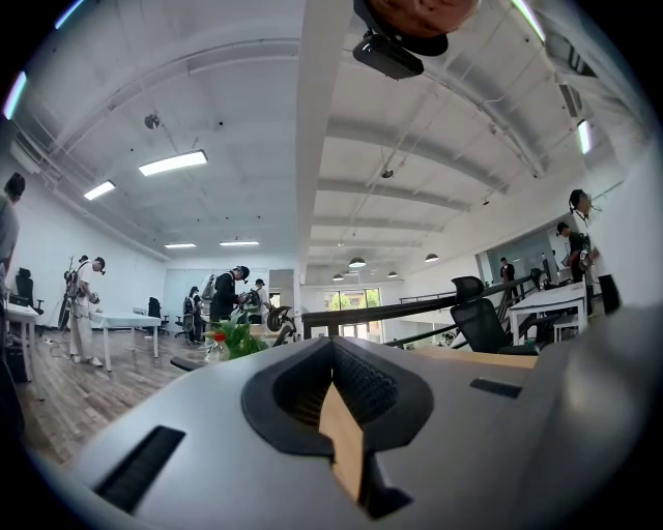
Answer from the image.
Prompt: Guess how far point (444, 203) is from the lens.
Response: about 4.02 m

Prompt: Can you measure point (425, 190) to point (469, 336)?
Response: about 4.18 m

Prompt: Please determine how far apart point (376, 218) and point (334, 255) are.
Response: about 2.23 m

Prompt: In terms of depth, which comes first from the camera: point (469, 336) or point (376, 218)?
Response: point (469, 336)

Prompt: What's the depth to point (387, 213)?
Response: about 4.70 m

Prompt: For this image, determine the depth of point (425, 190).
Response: about 3.66 m

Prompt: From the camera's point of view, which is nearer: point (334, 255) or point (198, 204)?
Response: point (198, 204)

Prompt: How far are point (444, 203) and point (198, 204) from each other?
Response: about 7.08 m

